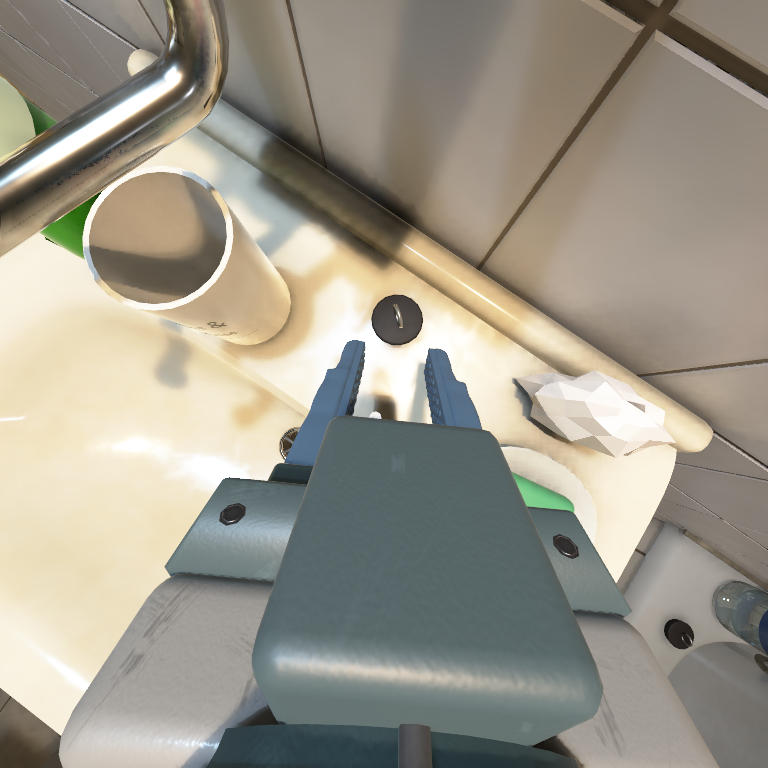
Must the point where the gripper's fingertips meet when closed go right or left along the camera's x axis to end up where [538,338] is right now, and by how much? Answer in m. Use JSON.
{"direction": "right", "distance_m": 0.111}

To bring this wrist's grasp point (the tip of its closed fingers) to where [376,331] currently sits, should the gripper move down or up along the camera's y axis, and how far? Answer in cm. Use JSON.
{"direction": "up", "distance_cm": 2.4}

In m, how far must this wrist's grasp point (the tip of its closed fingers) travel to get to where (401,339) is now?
0.05

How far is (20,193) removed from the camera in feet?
0.28

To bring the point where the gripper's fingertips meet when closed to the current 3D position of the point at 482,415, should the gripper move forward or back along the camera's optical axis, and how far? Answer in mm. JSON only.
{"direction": "forward", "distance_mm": 55}

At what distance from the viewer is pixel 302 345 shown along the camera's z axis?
226 mm

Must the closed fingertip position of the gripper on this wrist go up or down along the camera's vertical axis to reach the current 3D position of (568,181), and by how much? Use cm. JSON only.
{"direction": "up", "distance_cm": 7.8}

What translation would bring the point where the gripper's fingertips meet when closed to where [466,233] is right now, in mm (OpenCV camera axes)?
(52, -91, 30)

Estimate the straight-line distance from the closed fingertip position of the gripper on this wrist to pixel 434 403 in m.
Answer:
0.05

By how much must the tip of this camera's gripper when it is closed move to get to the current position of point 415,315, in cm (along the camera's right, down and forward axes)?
(1.8, -3.7, 4.8)

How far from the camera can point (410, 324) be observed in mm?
215

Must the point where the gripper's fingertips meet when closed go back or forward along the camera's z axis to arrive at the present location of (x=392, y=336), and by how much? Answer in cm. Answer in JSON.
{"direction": "forward", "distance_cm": 4.7}

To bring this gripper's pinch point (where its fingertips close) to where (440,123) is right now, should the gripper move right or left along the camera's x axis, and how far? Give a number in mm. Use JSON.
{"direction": "right", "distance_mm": 22}

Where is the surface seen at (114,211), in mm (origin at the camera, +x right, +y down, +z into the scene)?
(-136, -87, 140)

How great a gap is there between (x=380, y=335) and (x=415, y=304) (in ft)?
0.12

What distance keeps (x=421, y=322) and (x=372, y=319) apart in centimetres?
3.8

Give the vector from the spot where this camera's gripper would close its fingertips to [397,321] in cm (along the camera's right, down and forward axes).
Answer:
(0.4, -3.2, 4.7)

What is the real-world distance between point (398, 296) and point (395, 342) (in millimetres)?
37

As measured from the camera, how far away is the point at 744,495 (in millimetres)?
279

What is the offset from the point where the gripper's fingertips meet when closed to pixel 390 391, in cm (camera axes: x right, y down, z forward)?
(-0.2, 2.2, 5.6)
